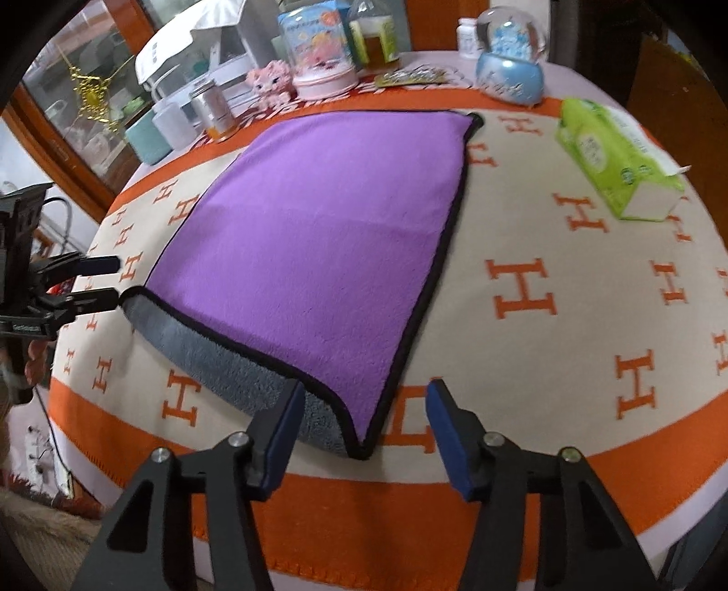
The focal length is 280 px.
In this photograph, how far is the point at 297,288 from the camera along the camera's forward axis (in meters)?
0.198

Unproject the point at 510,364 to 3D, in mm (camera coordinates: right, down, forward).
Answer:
(88, 32, 152)

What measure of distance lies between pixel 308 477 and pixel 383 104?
41.9 centimetres

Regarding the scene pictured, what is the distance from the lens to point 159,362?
8.09 inches

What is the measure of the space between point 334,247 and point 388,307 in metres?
0.066

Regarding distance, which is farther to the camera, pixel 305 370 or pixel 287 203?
pixel 287 203

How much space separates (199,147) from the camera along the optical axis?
38.4cm

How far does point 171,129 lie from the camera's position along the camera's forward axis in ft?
1.212

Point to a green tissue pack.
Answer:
[614, 154]

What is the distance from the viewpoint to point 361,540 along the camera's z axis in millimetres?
126

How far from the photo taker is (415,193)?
212 mm

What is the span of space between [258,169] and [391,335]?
250 mm

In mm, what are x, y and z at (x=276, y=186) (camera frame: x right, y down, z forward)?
(-90, -127, 252)

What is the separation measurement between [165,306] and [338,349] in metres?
0.167

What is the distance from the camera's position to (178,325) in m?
0.188

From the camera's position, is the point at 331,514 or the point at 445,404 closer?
the point at 445,404

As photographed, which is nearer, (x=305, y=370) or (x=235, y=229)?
(x=305, y=370)

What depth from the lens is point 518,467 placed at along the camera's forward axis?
2.40 inches
